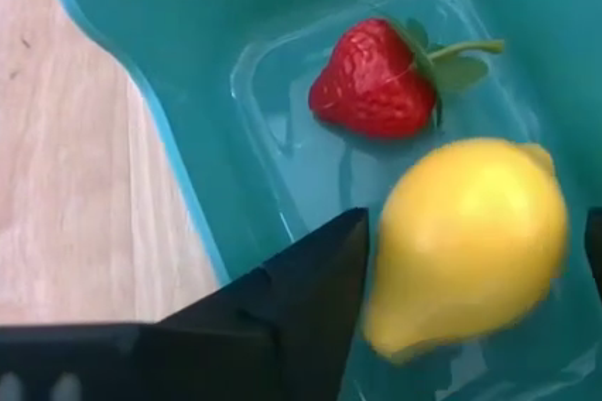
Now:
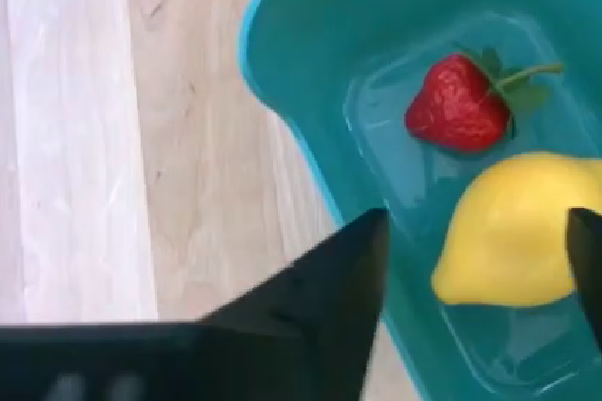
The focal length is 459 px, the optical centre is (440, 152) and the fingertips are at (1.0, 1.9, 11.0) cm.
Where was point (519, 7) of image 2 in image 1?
out of view
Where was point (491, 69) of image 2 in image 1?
[415, 39]
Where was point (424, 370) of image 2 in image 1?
out of view
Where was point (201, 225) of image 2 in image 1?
[13, 223]
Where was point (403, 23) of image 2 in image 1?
out of view
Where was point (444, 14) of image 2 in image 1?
out of view
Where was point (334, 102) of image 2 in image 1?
[216, 71]
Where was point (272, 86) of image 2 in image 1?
[112, 24]
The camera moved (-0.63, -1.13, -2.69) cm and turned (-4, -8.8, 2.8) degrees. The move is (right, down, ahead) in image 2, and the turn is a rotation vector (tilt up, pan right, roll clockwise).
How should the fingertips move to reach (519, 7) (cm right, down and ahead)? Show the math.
In image 1: out of view, so can't triangulate
Estimated depth ≈ 16.3 cm
Right of the camera = (x − centre x) × depth ÷ focal length = (519 − 440) × 16.3 ÷ 459 = 2.8 cm
Down from the camera = (y − centre y) × depth ÷ focal length = (7 − 152) × 16.3 ÷ 459 = -5.1 cm
Offset = (right, down, depth) − fingertips = (2.8, -5.1, 16.3) − (1.0, 1.9, 11.0) = (1.8, -7.0, 5.3) cm
Is that point where the fingertips would close? no
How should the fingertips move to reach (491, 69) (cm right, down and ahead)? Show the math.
In image 1: (415, 39)
Lens distortion: small
With the camera's turn undone = (415, 39) rotated by (4, 8.8, -2.8) degrees = (479, 4)
Disparity in y = 4 − 69 = -65 px
Pixels from centre = 4 − 152 = -148 px
Depth = (focal length × move down − pixels from centre × move ahead) ÷ disparity = (459 × (-1.13) − (-148) × (-2.69)) ÷ (-65) = (-518.67 − 398.12) ÷ (-65) = -916.79 ÷ (-65) = 14.1 cm
Right of the camera = (x − centre x) × depth ÷ focal length = (491 − 440) × 14.1 ÷ 459 = 1.6 cm
Down from the camera = (y − centre y) × depth ÷ focal length = (69 − 152) × 14.1 ÷ 459 = -2.5 cm
Offset = (right, down, depth) − fingertips = (1.6, -2.5, 14.1) − (1.0, 1.9, 11.0) = (0.6, -4.4, 3.1) cm
Is that point where the fingertips would close? no
